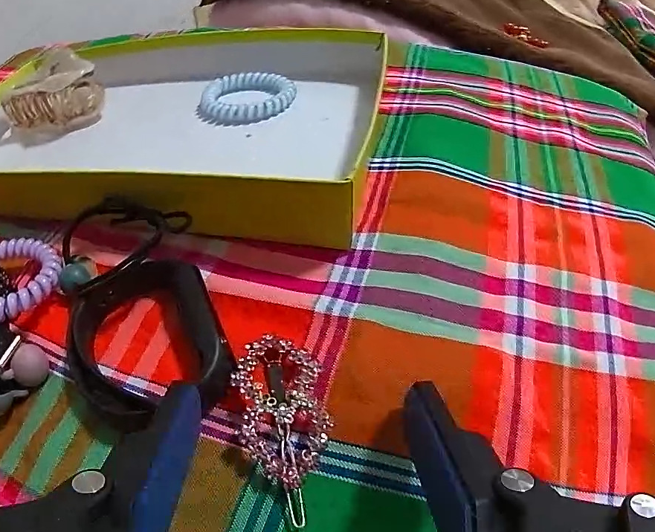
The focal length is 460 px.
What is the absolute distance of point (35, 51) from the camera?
0.39 metres

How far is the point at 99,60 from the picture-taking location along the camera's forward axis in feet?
0.93

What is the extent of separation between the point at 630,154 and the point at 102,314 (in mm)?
281

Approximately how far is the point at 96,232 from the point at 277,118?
0.369 ft

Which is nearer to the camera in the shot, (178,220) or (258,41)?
(178,220)

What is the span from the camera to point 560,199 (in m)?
0.19

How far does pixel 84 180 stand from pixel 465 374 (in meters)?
0.16

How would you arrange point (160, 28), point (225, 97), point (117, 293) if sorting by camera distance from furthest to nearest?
point (160, 28) → point (225, 97) → point (117, 293)

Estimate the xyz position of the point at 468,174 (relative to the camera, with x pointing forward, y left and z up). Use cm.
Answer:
(20.2, -6.5, 4.2)

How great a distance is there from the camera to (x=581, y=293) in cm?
15.6

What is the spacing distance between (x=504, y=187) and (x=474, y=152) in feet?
0.09

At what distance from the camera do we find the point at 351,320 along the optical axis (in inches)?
6.03

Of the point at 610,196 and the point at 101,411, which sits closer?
the point at 101,411

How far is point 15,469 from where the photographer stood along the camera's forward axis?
116 mm

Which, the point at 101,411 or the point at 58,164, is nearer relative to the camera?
the point at 101,411

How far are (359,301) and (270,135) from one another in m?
0.11

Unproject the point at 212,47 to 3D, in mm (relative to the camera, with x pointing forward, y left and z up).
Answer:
(268, 73, 143)

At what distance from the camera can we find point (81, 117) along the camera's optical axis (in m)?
0.25

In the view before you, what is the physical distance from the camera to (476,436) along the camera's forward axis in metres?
0.09

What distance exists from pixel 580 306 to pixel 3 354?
211 mm

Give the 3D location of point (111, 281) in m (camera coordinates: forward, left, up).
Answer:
(0.154, 0.078, -0.005)

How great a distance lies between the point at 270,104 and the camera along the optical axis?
9.30 inches

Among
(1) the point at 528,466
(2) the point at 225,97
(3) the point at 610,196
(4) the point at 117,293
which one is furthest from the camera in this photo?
(2) the point at 225,97
